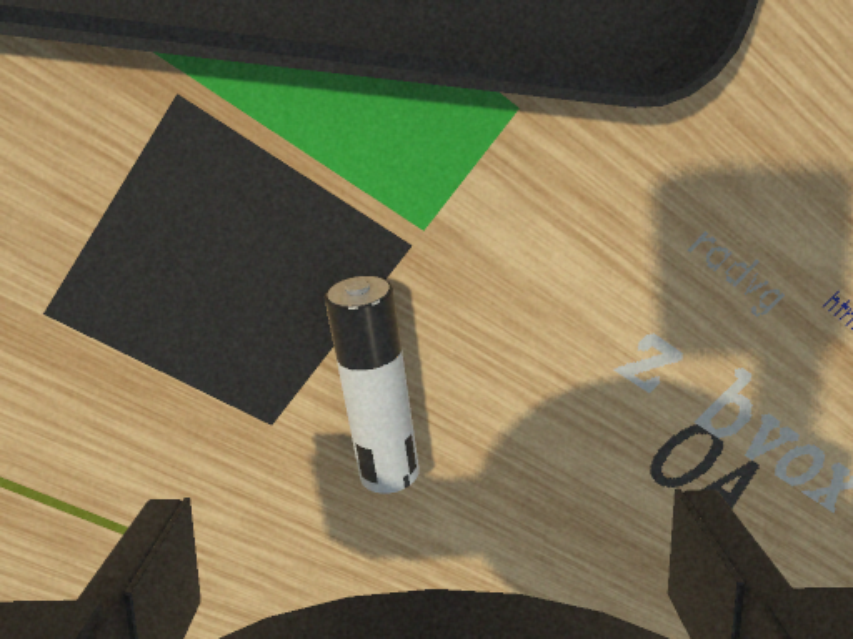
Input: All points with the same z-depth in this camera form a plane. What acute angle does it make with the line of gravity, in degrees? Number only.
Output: 60
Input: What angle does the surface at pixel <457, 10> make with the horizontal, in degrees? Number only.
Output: 0
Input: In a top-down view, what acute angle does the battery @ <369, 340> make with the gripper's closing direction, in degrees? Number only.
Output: 85
